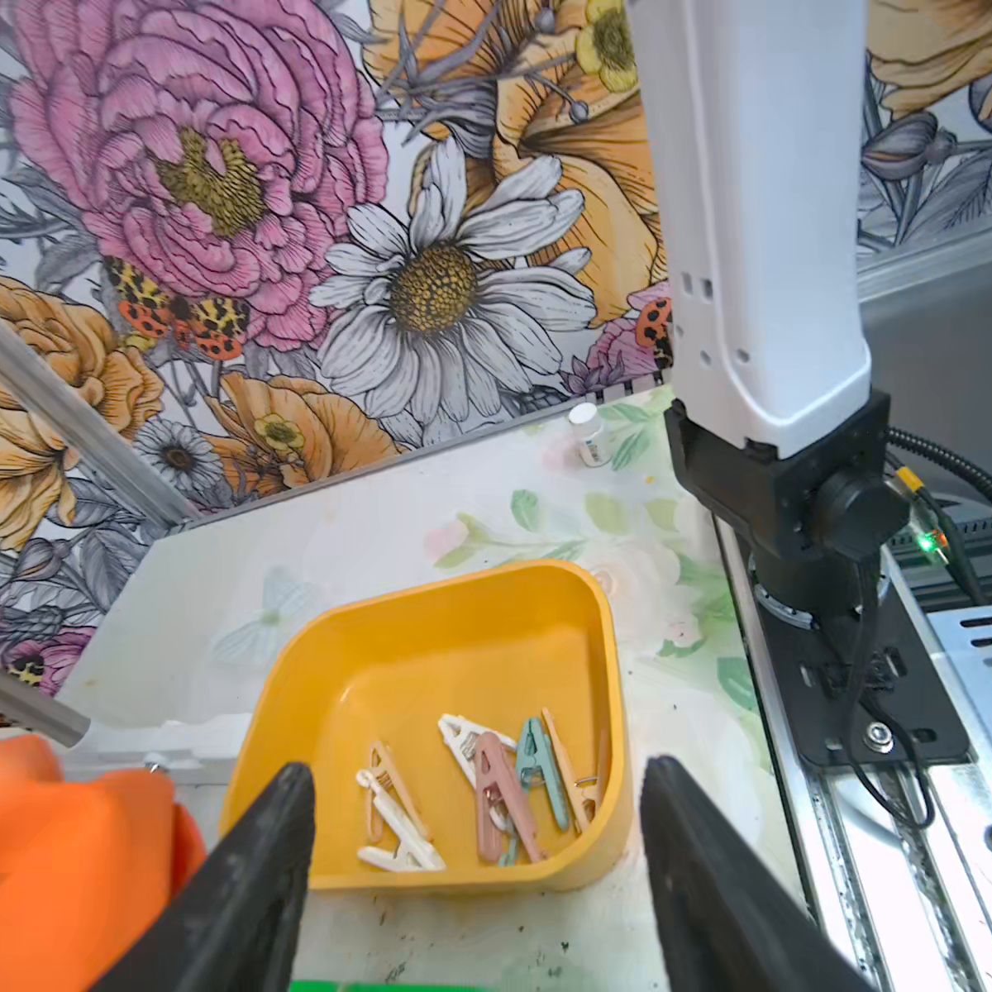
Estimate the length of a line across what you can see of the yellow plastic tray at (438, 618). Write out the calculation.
True span ≈ 17.2 cm
Edges: (422, 586), (429, 892)
Span in pixels = √((429 - 422)² + (892 - 586)²) = 306 px
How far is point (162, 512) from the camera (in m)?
0.808
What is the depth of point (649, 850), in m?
0.095
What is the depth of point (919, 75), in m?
0.425
